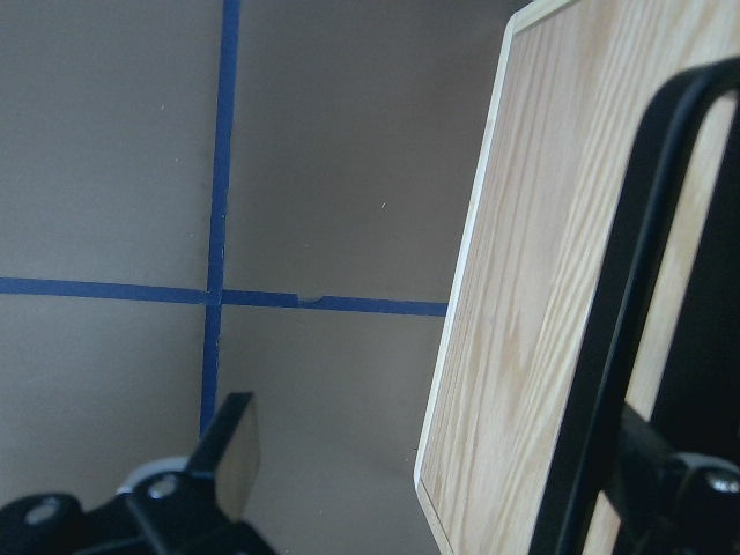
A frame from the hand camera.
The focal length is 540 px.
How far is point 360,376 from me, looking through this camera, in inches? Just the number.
15.0
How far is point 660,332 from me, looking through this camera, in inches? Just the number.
6.9
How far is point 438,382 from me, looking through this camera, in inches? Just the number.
14.9
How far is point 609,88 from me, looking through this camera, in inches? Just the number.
8.8
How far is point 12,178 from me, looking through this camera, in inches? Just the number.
12.6
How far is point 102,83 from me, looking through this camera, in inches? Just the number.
12.5
